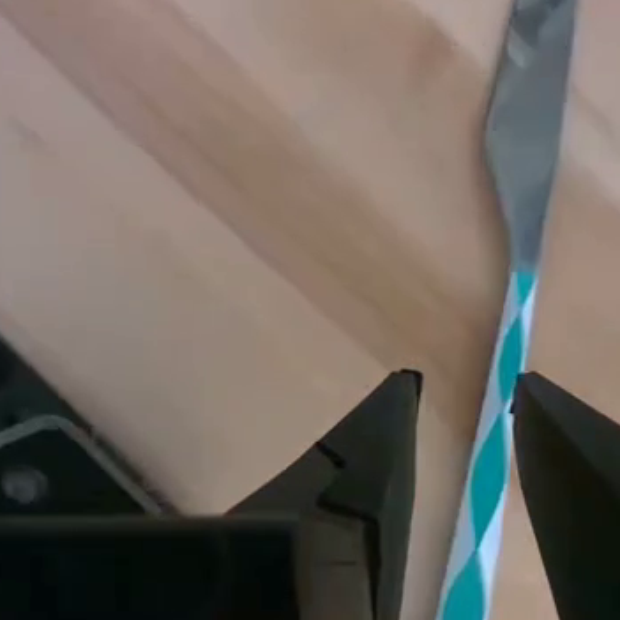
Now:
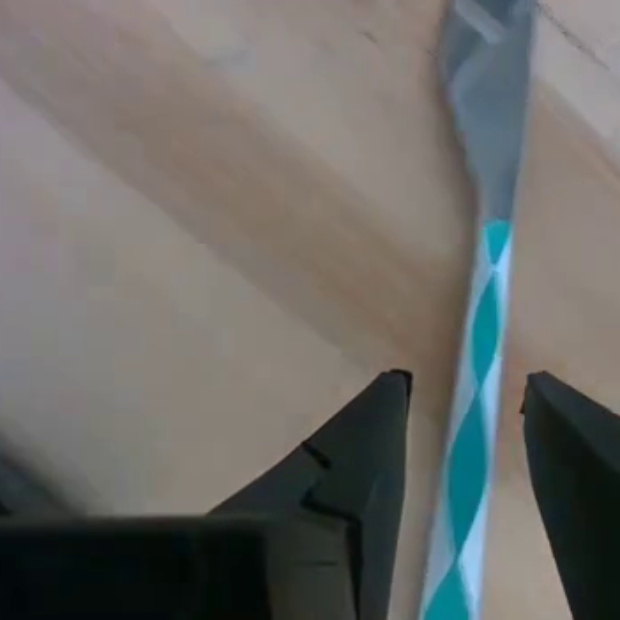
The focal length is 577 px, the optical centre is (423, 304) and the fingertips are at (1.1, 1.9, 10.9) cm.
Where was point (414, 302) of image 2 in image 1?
[449, 328]
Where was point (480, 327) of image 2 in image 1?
[507, 355]
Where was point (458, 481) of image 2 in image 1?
[479, 487]
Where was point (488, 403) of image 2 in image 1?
[508, 420]
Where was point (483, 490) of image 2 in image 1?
[501, 494]
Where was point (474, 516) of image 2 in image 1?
[491, 517]
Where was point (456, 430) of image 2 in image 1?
[481, 444]
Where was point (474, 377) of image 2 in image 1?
[499, 399]
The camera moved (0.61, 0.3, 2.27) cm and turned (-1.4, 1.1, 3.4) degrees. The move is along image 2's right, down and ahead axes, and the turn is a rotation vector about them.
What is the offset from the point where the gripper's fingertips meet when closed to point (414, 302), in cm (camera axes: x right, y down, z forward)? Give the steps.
Same point in image 1: (449, 328)
Lens distortion: small
With the camera's turn undone = (449, 328) rotated by (1.4, -1.1, -3.4) degrees = (439, 313)
Parallax in x = 439 - 414 = 25 px
Pixels from centre = 439 - 423 = 16 px
Depth = (focal length · move right - pixels from centre · move ahead) / parallax = (577 · 0.61 - 16 · 2.27) / 25 = (351.97 - 36.32) / 25 = 315.65 / 25 = 12.6 cm
Right of the camera = (x - centre x) · depth / focal length = (414 - 423) · 12.6 / 577 = -0.2 cm
Down from the camera = (y - centre y) · depth / focal length = (302 - 304) · 12.6 / 577 = 0.0 cm
Offset = (right, down, depth) - fingertips = (-0.2, 0.0, 12.6) - (1.1, 1.9, 10.9) = (-1.3, -1.9, 1.7) cm
Between the fingers? no
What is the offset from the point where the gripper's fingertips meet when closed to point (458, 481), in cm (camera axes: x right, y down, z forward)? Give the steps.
Same point in image 1: (479, 487)
Lens distortion: small
With the camera's turn undone = (479, 487) rotated by (1.4, -1.1, -3.4) degrees = (478, 468)
Parallax in x = 478 - 458 = 20 px
Pixels from centre = 478 - 423 = 55 px
Depth = (focal length · move right - pixels from centre · move ahead) / parallax = (577 · 0.61 - 55 · 2.27) / 20 = (351.97 - 124.85) / 20 = 227.12 / 20 = 11.4 cm
Right of the camera = (x - centre x) · depth / focal length = (458 - 423) · 11.4 / 577 = 0.7 cm
Down from the camera = (y - centre y) · depth / focal length = (481 - 304) · 11.4 / 577 = 3.5 cm
Offset = (right, down, depth) - fingertips = (0.7, 3.5, 11.4) - (1.1, 1.9, 10.9) = (-0.4, 1.6, 0.5) cm
Between the fingers? maybe
